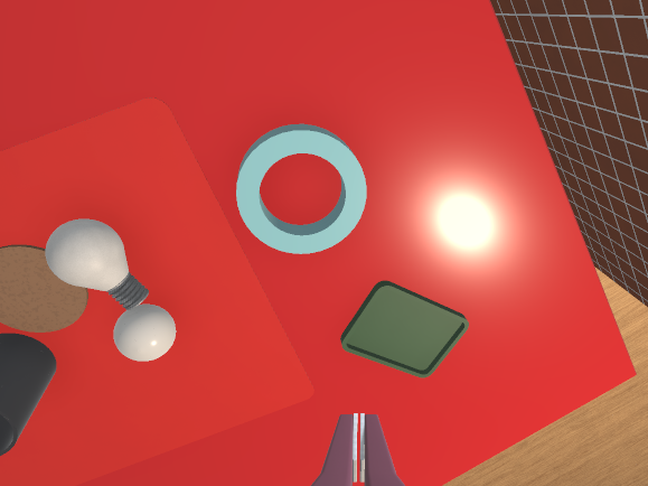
1. My camera shows pixel (304, 157); should I move up or down in this frame to point straight at it?
up
2. My camera shows pixel (473, 8); should I move up or down in this frame to point straight at it?
up
3. What lateral offset do the fingertips have to make up to be aligned with the tray at (403, 329)? In inches, please.
right 2.0 inches
4. How far ahead of the fingertips is the bulb at (93, 260), measured along the gripper's pointing direction? In inches, please.
8.2 inches
5. Do we move right or left to line up with the coaster at (36, 292)?
left
6. What lateral offset separates the ball at (144, 333) from the gripper's fingertips? In inches, please.
left 7.6 inches
